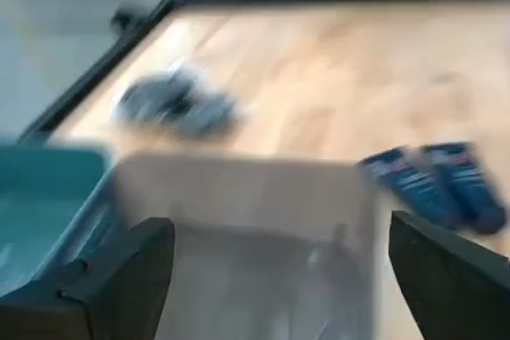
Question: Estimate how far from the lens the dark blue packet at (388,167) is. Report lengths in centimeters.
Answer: 33.7 centimeters

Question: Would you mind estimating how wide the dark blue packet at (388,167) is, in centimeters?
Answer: 3.0 centimeters

